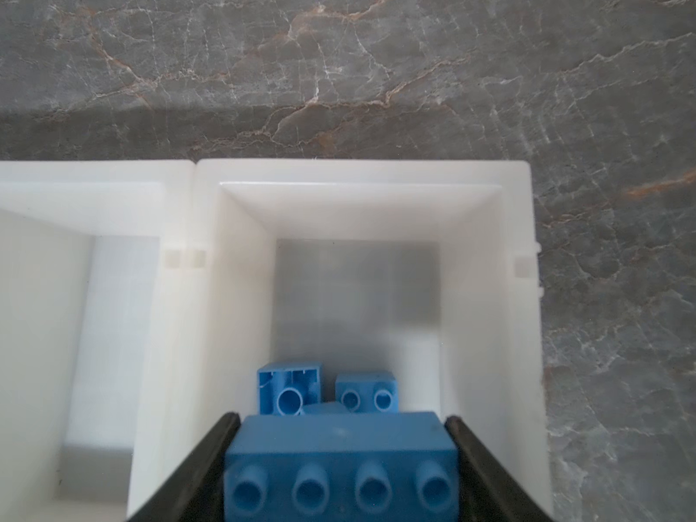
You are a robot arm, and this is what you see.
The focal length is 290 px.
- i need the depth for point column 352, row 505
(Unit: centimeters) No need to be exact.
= 7
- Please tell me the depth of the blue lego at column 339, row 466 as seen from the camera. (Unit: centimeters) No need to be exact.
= 7
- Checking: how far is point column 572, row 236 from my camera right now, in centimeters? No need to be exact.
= 18
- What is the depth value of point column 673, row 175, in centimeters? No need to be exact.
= 18
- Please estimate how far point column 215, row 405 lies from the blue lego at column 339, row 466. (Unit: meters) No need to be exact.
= 0.06
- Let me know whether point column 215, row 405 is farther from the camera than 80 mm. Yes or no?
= Yes.
